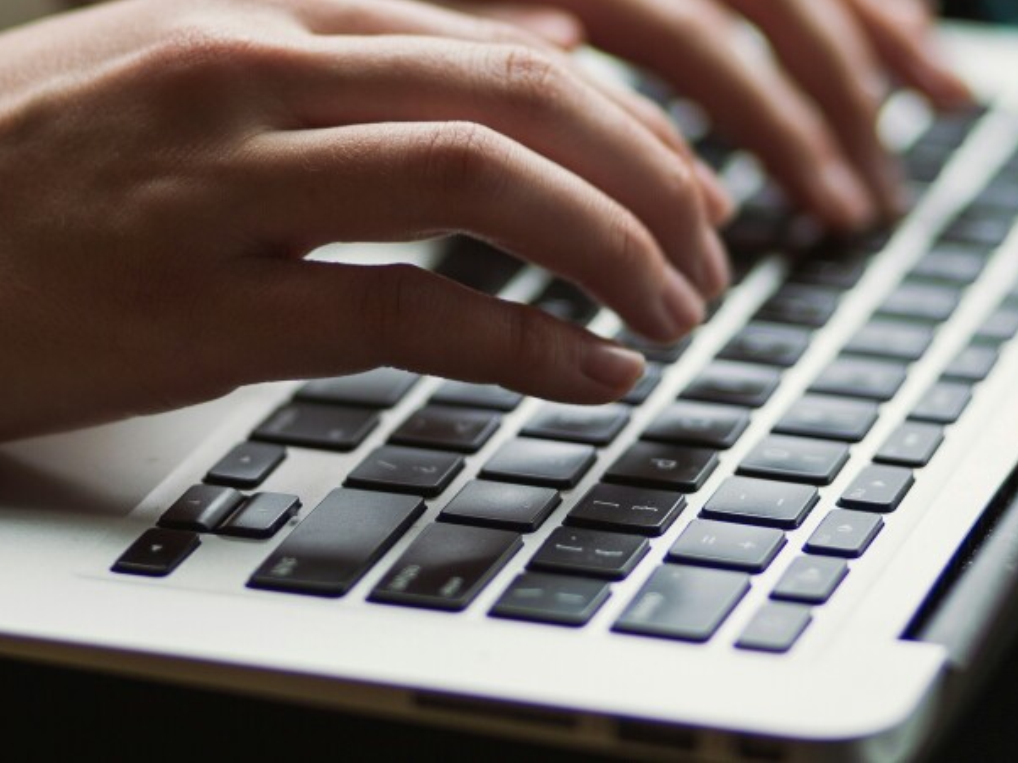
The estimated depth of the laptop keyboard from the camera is 509 mm.
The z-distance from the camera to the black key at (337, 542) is 476 mm.
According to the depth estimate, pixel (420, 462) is 504 mm from the camera.
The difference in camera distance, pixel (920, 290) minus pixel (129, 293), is 85 mm.
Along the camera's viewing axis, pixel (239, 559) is 475 mm out.
